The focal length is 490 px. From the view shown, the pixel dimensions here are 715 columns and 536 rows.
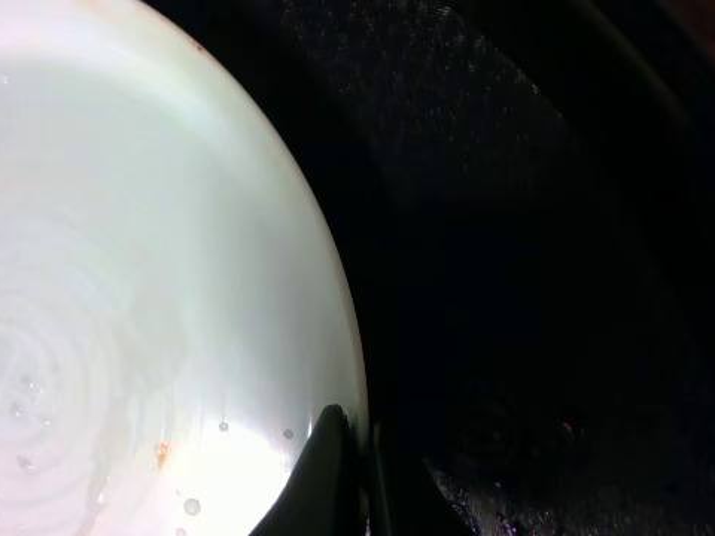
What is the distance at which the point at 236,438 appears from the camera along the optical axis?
105mm

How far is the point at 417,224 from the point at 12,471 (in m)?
0.11

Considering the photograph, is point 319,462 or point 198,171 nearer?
point 319,462

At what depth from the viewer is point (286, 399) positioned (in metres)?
0.10

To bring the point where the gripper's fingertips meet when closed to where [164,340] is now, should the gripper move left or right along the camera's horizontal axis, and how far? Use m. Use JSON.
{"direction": "left", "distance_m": 0.041}

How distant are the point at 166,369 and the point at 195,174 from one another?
44 millimetres

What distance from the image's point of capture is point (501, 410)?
10.1 cm

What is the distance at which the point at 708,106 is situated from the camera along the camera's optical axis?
95mm

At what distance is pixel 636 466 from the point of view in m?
0.10

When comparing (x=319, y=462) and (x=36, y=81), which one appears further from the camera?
(x=36, y=81)

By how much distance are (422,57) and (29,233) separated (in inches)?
3.90

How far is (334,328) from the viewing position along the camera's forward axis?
0.10 metres

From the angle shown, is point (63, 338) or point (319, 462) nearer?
point (319, 462)

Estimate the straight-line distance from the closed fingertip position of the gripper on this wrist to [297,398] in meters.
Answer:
0.01

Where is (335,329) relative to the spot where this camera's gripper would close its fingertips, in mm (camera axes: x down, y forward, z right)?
(-22, 6, -2)

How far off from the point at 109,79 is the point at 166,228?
0.121 feet

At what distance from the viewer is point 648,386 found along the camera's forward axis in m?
0.10

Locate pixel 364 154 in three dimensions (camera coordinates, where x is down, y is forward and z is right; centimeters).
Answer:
(-2.4, 10.4, 0.1)

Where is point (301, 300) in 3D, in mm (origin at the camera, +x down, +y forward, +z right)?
(7, 102, -12)

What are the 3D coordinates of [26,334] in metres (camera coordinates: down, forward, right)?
(0.016, 0.113, -0.080)

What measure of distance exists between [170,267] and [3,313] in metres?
0.05

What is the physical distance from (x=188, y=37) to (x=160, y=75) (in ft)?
0.03

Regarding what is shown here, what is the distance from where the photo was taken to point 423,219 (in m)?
0.10

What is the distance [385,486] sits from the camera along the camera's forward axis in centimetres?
6.4
